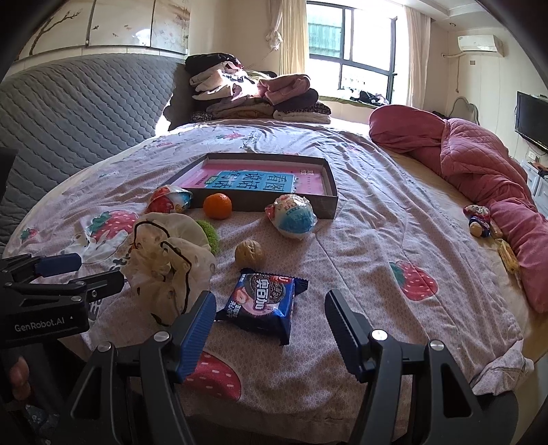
**Question:** Depth-wise, which is further back, the surface at (352, 154) or the surface at (135, 252)?
**Answer:** The surface at (352, 154)

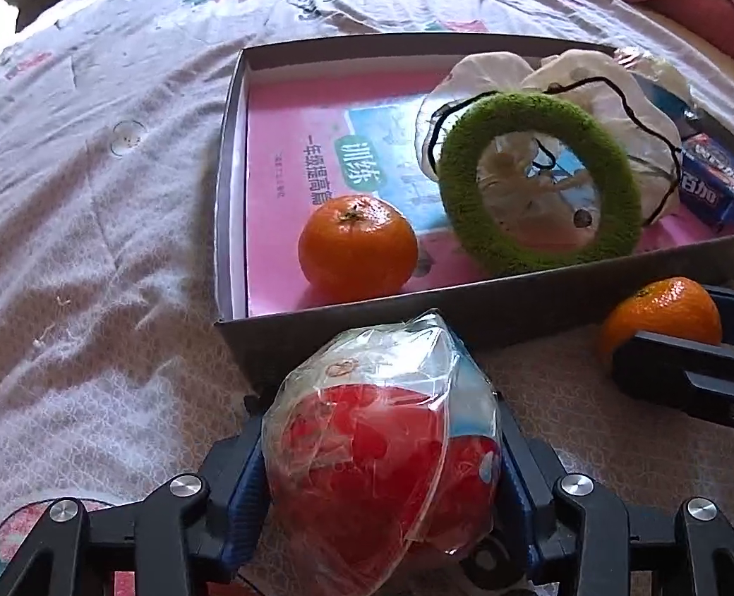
**Question:** Depth-wise, which is further back, the surface at (356, 422) or the surface at (220, 250)?
**Answer:** The surface at (220, 250)

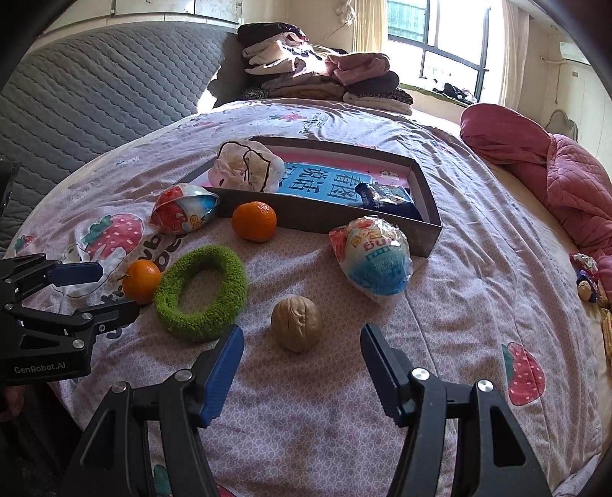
**Question:** Depth-wise, which is further back, the surface at (339, 101) or the surface at (246, 246)?
**Answer:** The surface at (339, 101)

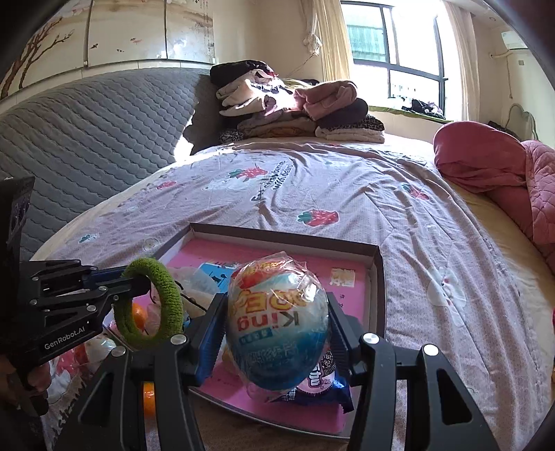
**Question:** Depth-wise, which is further back, the surface at (375, 113) or the surface at (184, 111)?
**Answer:** The surface at (375, 113)

